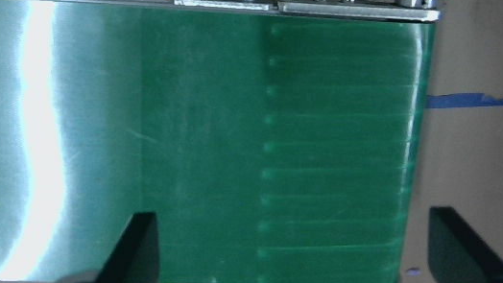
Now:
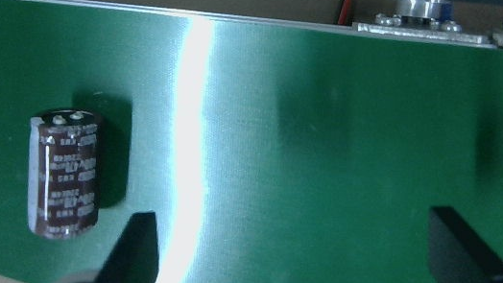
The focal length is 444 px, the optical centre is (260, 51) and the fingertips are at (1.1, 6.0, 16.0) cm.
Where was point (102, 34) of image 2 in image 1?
out of view
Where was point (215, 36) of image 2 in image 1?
[54, 17]
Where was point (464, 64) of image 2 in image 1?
[256, 27]
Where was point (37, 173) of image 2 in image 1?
out of view
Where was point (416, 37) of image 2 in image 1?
[219, 8]
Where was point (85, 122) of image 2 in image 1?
out of view
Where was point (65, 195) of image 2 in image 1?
out of view
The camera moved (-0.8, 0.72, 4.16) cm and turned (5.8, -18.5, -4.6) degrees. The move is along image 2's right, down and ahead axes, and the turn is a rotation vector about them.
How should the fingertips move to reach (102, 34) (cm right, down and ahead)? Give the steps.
In image 1: out of view, so can't triangulate
Depth: about 20.7 cm
Right of the camera = (x - centre x) * depth / focal length = (102 - 260) * 20.7 / 444 = -7.4 cm
Down from the camera = (y - centre y) * depth / focal length = (34 - 51) * 20.7 / 444 = -0.8 cm
Offset = (right, down, depth) - fingertips = (-7.4, -0.8, 20.7) - (1.1, 6.0, 16.0) = (-8.5, -6.8, 4.7) cm
Would the fingertips close on that exact spot? no
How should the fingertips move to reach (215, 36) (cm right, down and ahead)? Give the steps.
In image 1: (54, 17)
Lens distortion: small, but the shift is too small to rely on once the turn is undone
Depth: about 19.1 cm
Right of the camera = (x - centre x) * depth / focal length = (215 - 260) * 19.1 / 444 = -1.9 cm
Down from the camera = (y - centre y) * depth / focal length = (36 - 51) * 19.1 / 444 = -0.6 cm
Offset = (right, down, depth) - fingertips = (-1.9, -0.6, 19.1) - (1.1, 6.0, 16.0) = (-3.0, -6.6, 3.1) cm
Would the fingertips close on that exact spot? no
